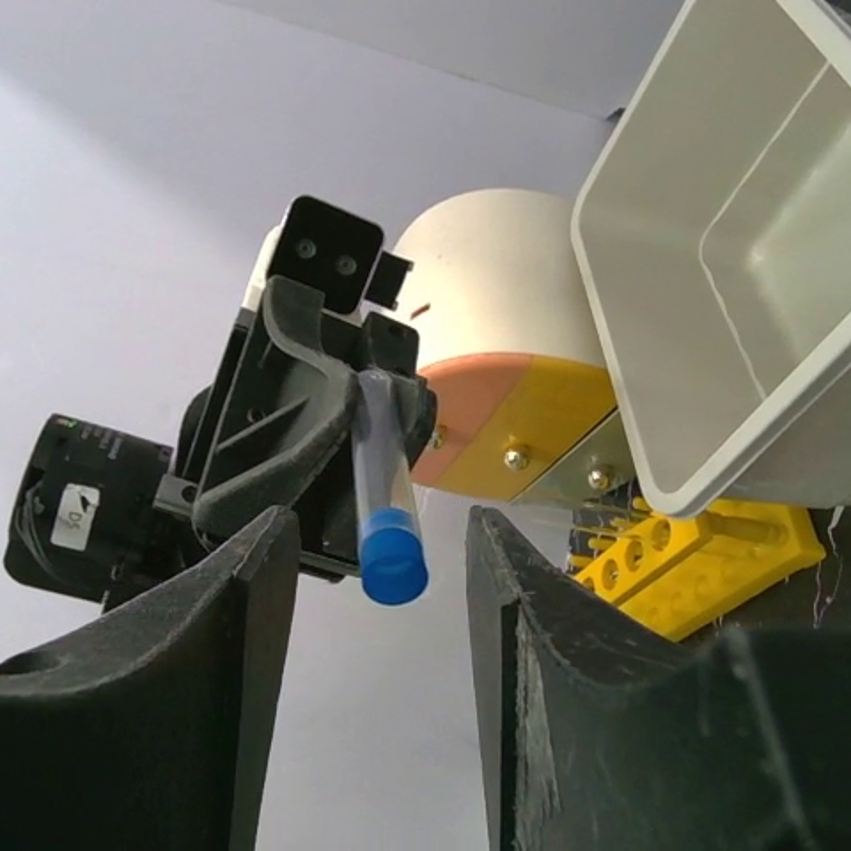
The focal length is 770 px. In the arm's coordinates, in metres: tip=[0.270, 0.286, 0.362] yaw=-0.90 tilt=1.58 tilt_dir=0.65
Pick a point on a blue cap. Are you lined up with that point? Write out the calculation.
Blue cap: at (394, 555)
Going straight down, the gripper lands at: (377, 524)
Offset right in the picture ≈ 0.003 m
Offset up in the picture ≈ -0.009 m
Picture right, in the arm's axes = (cos(yaw), sin(yaw)) = (cos(-0.90), sin(-0.90)) = (0.622, -0.783)
Picture up, in the arm's axes = (-sin(yaw), cos(yaw)) = (0.783, 0.622)
Move = offset right × picture right + offset up × picture up = 0.003 × (0.622, -0.783) + (-0.009) × (0.783, 0.622) = (-0.005, -0.008) m
Target = tip + move = (0.270, 0.286) + (-0.005, -0.008) = (0.265, 0.278) m
Length of the move = √((-0.005)² + (-0.008)²) = 0.009 m
Lined up (within 0.02 m)? 0.009 < 0.02, so yes
